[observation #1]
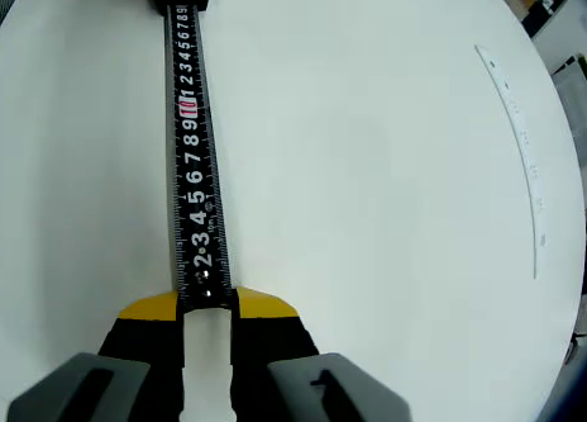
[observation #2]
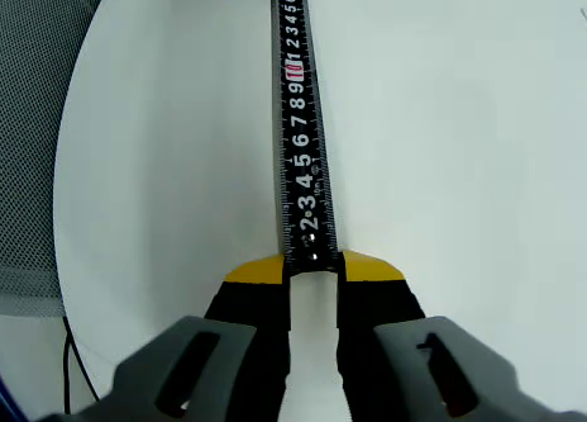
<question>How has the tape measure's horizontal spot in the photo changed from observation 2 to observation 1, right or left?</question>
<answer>left</answer>
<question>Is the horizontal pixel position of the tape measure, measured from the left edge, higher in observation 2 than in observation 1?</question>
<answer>yes</answer>
